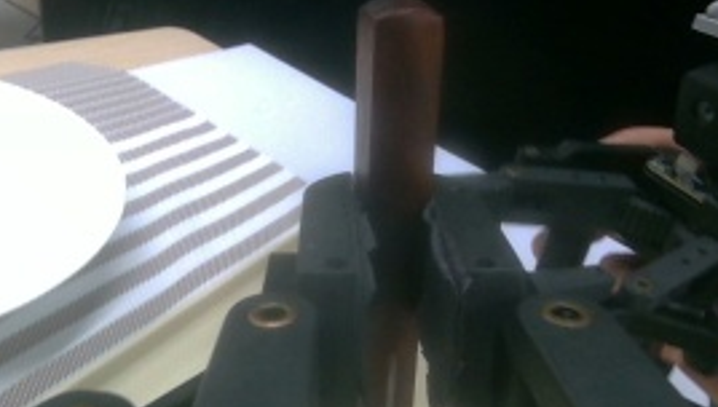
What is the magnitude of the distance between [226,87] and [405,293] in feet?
1.501

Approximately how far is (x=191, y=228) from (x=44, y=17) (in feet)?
4.208

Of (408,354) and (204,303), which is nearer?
(408,354)

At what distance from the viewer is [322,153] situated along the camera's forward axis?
1.554ft

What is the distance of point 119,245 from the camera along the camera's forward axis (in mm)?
316

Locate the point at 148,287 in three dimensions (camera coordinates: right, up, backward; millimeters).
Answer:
(-110, -44, -298)

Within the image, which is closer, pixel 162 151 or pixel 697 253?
pixel 697 253

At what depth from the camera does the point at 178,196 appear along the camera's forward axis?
1.200 feet

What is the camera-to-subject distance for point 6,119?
0.326 m

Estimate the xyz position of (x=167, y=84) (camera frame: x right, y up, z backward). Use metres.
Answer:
(-0.163, 0.101, -0.482)

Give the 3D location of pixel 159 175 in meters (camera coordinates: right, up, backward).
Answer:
(-0.133, 0.019, -0.378)

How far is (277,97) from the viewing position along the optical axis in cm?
53.1

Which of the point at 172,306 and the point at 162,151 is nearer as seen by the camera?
the point at 172,306

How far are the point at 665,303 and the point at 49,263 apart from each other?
0.788ft

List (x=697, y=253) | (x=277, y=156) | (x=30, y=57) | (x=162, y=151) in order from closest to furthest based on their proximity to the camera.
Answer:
1. (x=697, y=253)
2. (x=162, y=151)
3. (x=277, y=156)
4. (x=30, y=57)

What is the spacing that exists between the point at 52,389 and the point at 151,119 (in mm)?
241

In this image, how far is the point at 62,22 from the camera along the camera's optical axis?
4.428 ft

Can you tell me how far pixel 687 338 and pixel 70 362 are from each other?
0.771ft

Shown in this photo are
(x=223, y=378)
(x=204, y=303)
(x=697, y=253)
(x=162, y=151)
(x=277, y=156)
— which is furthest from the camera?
(x=277, y=156)

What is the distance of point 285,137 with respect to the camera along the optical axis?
47.4 cm

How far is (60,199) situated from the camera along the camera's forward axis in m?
0.298

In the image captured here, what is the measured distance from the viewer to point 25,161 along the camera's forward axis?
12.50 inches

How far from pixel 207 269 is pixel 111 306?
0.191ft
